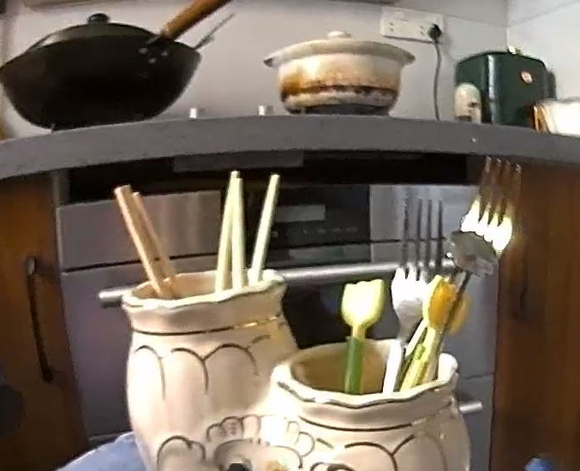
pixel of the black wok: column 104, row 74
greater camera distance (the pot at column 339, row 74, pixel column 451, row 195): the pot at column 339, row 74
